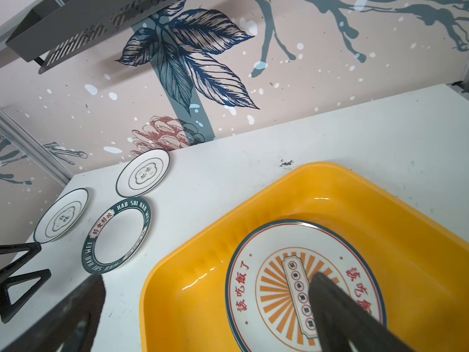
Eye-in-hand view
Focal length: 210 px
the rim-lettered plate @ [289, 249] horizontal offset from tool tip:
right 11.9cm
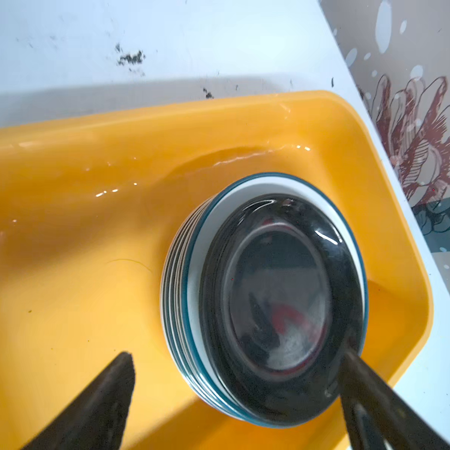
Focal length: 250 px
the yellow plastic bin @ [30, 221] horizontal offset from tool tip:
left 14.4cm
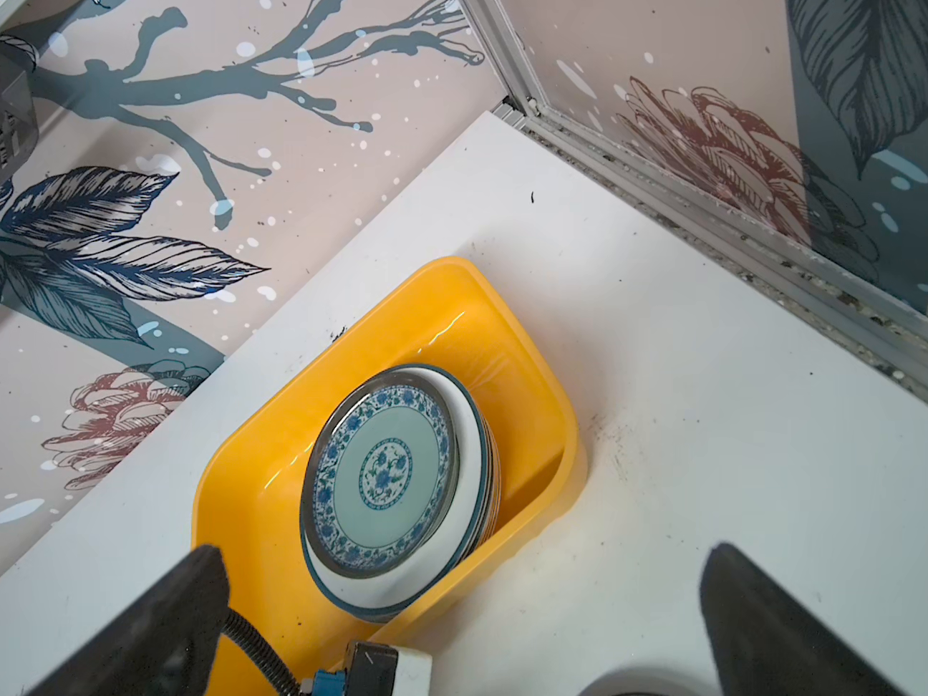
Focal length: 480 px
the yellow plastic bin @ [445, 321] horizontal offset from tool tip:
left 2.2cm
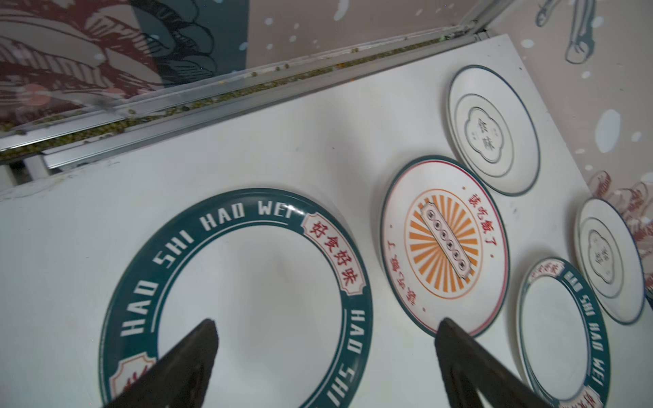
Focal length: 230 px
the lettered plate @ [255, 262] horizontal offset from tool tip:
left 5.6cm
